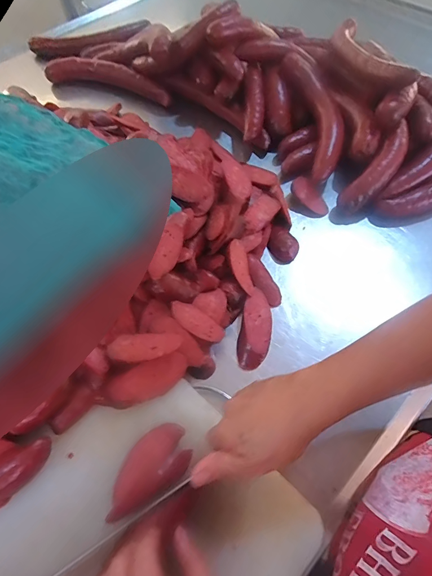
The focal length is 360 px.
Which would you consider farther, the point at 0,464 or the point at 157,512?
the point at 0,464

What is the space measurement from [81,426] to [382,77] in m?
0.657

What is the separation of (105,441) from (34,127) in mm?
371

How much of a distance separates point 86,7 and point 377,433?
7.997ft

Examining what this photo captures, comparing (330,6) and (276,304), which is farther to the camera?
(330,6)

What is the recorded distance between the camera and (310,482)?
40.1 centimetres

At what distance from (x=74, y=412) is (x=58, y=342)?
78 mm

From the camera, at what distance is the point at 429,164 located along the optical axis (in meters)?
0.556

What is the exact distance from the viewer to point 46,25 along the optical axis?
1.811 metres

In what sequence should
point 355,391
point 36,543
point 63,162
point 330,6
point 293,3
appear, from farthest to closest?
point 293,3 → point 330,6 → point 63,162 → point 36,543 → point 355,391

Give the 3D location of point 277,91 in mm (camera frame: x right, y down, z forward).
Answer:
(108, -348, 633)

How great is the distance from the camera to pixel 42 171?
0.377 m

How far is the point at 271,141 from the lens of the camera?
25.28 inches

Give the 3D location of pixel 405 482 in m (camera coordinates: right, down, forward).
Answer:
(0.134, 0.138, 0.253)

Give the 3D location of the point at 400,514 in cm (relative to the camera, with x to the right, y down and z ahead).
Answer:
(12.4, 15.2, 23.9)

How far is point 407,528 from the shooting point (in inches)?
9.07

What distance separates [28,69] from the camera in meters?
0.853

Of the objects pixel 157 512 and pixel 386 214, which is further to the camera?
pixel 386 214

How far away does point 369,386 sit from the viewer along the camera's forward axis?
0.287m

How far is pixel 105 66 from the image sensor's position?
73.6 cm

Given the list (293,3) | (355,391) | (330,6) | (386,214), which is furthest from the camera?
(293,3)

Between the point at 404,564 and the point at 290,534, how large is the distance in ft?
0.453

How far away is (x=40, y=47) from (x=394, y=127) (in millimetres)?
806
